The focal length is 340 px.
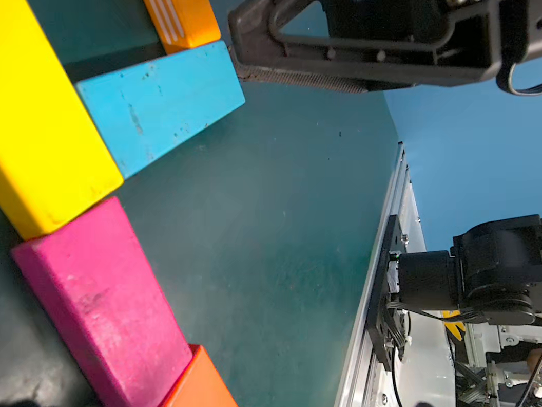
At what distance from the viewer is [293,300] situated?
21.6cm

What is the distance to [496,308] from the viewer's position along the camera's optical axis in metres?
0.345

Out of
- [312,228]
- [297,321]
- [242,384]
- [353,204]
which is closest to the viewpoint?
[242,384]

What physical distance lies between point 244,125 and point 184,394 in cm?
12.7

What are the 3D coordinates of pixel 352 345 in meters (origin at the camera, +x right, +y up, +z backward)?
(0.067, -0.111, -0.295)

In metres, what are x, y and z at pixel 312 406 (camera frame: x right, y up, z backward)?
(0.025, -0.120, -0.221)

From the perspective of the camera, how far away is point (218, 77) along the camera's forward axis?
0.151m

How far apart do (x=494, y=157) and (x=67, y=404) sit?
65.1 cm

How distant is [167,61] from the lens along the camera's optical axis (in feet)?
0.409

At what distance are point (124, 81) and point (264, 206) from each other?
4.24 inches

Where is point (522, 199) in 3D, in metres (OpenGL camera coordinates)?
(0.405, 0.006, -0.606)

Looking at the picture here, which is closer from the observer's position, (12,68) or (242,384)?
(12,68)

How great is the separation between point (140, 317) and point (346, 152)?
277 millimetres

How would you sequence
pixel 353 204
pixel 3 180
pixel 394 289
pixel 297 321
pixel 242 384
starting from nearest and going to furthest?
pixel 3 180 < pixel 242 384 < pixel 297 321 < pixel 353 204 < pixel 394 289

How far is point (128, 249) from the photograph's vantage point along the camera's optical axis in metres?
0.101

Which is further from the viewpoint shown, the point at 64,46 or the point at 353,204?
the point at 353,204

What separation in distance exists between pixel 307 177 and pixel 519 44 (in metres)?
0.151

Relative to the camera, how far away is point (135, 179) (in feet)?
0.402

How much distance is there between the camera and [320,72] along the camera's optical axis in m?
0.119

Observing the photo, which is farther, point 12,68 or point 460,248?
point 460,248

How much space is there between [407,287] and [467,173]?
308 millimetres

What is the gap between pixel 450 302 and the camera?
0.373 m

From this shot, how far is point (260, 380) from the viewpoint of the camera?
17.6 cm
